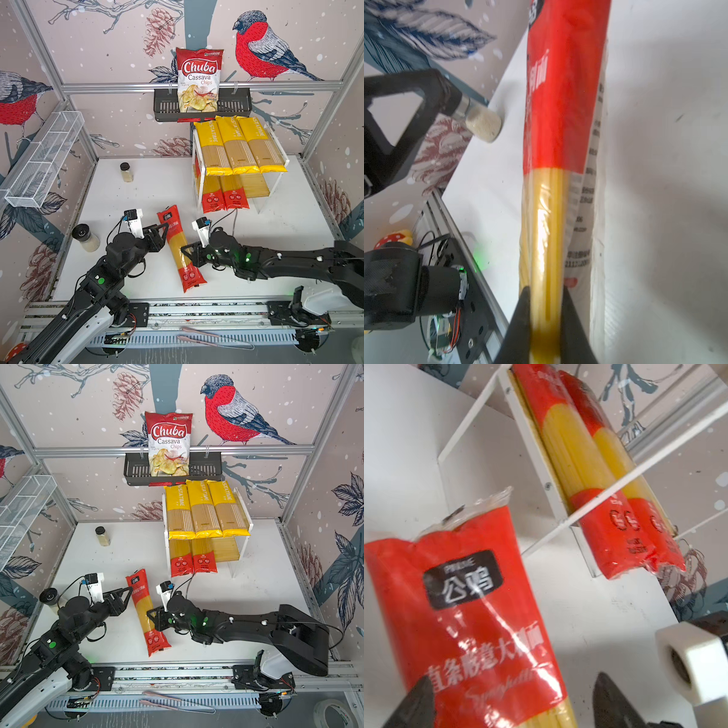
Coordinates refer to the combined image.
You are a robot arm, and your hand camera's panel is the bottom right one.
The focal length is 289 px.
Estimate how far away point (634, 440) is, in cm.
90.0
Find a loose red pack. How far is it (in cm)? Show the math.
Pixel: (477, 627)
Edge pixels: (400, 677), (548, 636)
Apparent span = sqrt((548 - 400)**2 + (677 - 636)**2) = 154 px
Actual span ~ 7.9 cm
Distance from the camera = focal length * actual span / apparent span = 289 * 7.9 / 154 = 14.8 cm
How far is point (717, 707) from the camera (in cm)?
15.2
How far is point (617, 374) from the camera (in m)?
0.705
